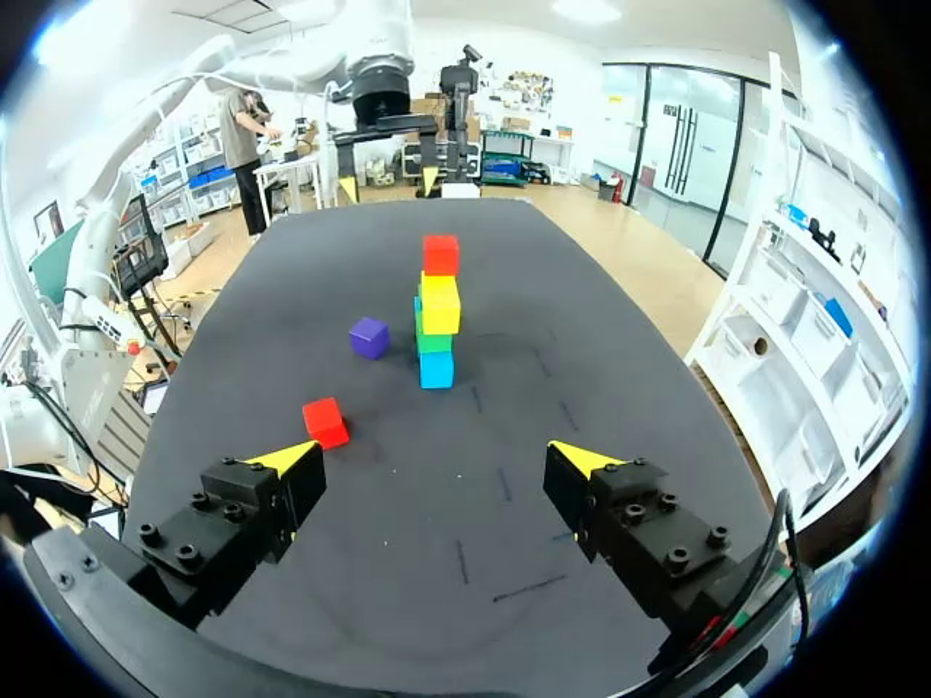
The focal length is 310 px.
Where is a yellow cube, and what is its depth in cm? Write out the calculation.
Pixel: (438, 290)
Endpoints: (422, 303), (460, 303)
Size in pixels = 460 - 422 = 38 px
Actual size ~ 3.1 cm
Distance = focal length * actual size / size in pixels = 310 * 3.1 / 38 = 25.3 cm
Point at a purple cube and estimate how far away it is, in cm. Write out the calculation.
Pixel: (370, 333)
Endpoints: (370, 319), (370, 358)
Size in pixels = 358 - 319 = 39 px
Actual size ~ 4.2 cm
Distance = focal length * actual size / size in pixels = 310 * 4.2 / 39 = 33.4 cm
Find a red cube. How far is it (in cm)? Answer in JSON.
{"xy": [322, 415], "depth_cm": 23.5}
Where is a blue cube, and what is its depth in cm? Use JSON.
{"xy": [438, 367], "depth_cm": 28.7}
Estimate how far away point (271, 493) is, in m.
0.065
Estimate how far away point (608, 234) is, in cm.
268.5
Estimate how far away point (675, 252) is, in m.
2.595
